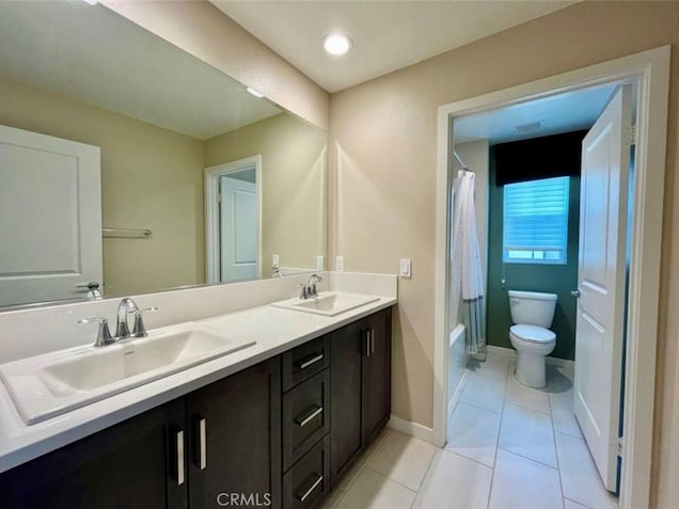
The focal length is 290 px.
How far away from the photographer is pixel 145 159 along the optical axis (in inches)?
50.9

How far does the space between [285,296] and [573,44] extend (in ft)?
6.59

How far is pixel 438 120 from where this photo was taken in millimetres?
1739

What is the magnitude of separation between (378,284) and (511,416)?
1.38 meters

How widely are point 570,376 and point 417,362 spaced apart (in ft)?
6.34

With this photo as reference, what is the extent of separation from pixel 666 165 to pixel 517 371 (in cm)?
204

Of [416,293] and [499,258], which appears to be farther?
[499,258]

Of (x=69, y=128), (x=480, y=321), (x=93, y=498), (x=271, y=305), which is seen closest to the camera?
(x=93, y=498)

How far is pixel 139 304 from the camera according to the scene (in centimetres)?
120

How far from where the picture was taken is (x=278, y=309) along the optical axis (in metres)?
1.64

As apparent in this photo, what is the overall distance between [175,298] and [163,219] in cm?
38

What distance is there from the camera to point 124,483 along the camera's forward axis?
2.29 ft

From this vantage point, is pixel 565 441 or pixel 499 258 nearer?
pixel 565 441

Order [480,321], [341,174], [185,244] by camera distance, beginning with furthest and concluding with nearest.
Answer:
1. [480,321]
2. [341,174]
3. [185,244]

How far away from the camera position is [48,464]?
586 mm

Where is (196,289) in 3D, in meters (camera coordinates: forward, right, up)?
(1.41, -0.69, -0.17)

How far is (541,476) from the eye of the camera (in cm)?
156

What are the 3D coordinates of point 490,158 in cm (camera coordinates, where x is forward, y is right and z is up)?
(319, 166, 106)

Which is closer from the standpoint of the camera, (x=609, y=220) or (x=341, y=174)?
(x=609, y=220)

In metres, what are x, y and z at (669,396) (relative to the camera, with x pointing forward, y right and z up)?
(1.18, 1.34, -0.58)

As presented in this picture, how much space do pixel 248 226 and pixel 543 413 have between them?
248cm

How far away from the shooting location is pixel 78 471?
630 mm

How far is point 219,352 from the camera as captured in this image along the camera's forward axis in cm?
94
